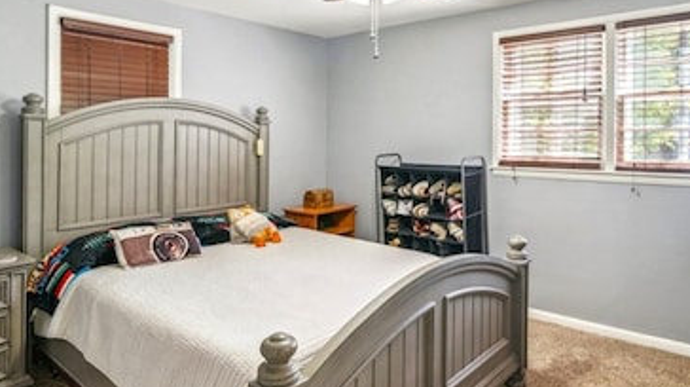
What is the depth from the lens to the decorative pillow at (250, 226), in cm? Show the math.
Edges: (229, 231), (280, 231)
Physical size parallel to the image plane ≈ 36.0 cm
Size in pixels = 280 - 229 = 51 px
Focal length ≈ 470 px
Distance from the camera = focal length · physical size / size in pixels = 470 · 36.0 / 51 = 331.8 cm
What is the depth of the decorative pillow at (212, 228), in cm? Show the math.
Edges: (190, 223), (229, 223)
Physical size parallel to the image plane ≈ 27.7 cm
Size in pixels = 229 - 190 = 39 px
Distance from the camera = focal length · physical size / size in pixels = 470 · 27.7 / 39 = 333.8 cm
